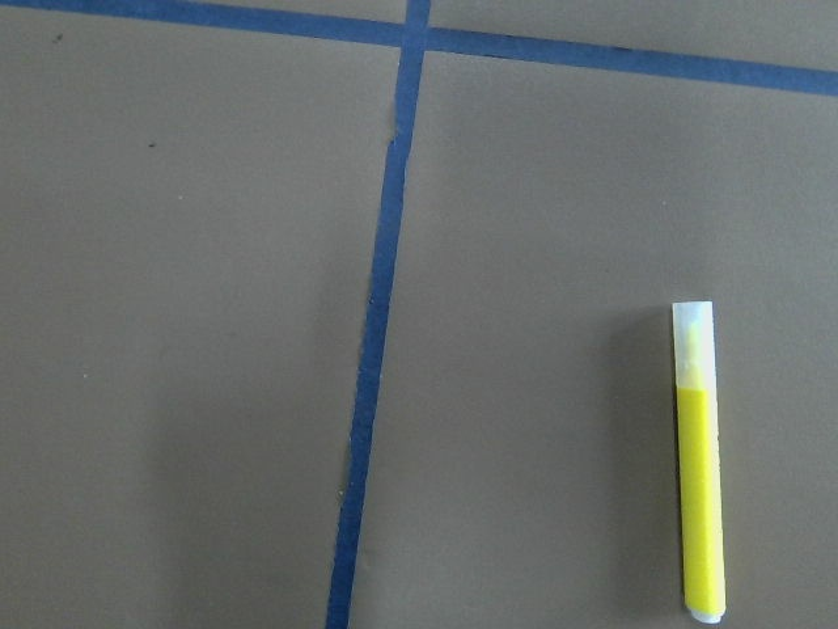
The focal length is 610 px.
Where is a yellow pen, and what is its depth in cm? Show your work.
Location: (698, 464)
Opposite edges: (677, 464), (719, 462)
Size in pixels = sqrt((719 - 677)^2 + (464 - 462)^2) = 42 px
Physical size: about 1.7 cm
Distance from the camera = focal length * physical size / size in pixels = 610 * 1.7 / 42 = 24.7 cm
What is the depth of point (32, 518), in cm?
27.3
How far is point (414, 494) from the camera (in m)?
0.266
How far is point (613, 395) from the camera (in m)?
0.263
